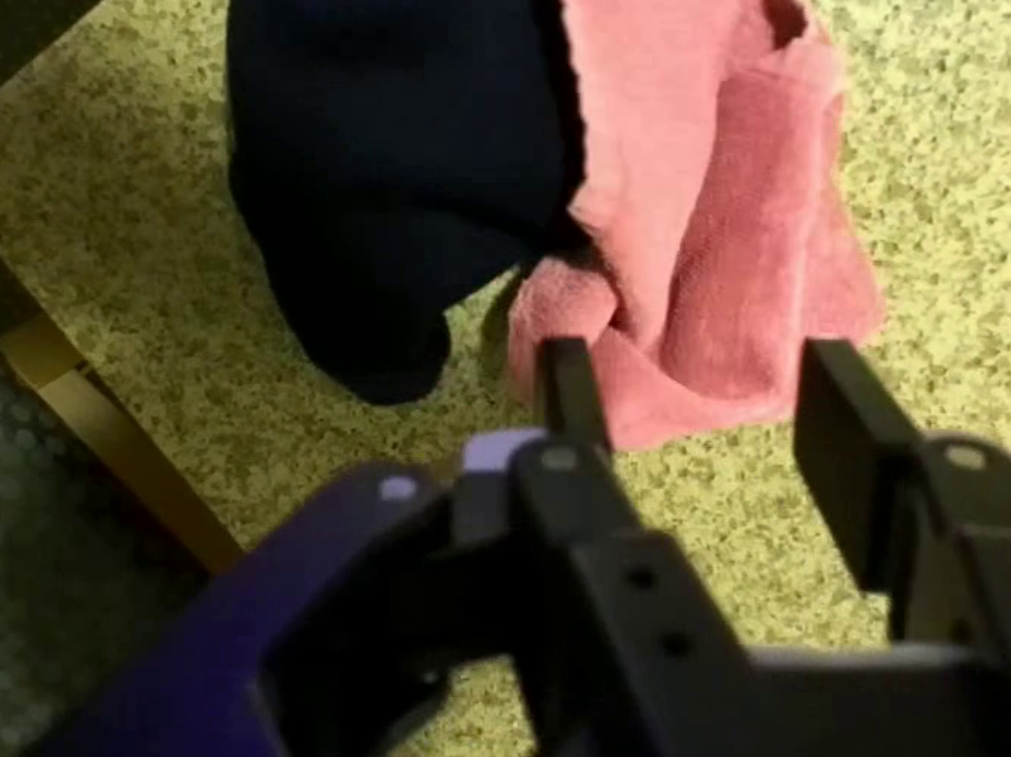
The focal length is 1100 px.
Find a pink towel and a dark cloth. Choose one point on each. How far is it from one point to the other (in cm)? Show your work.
Pink towel: pixel (719, 276), depth ≈ 36.7 cm
Dark cloth: pixel (407, 156), depth ≈ 34.5 cm
Difference across the image ≈ 10.9 cm
Depth difference = 36.7 − 34.5 = 2.2 cm
Distance = √(difference across the image² + depth difference²) = √(10.9² + 2.2²) = 11.1 cm
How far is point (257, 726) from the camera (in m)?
0.087
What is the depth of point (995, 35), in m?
0.391
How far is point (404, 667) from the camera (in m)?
0.118
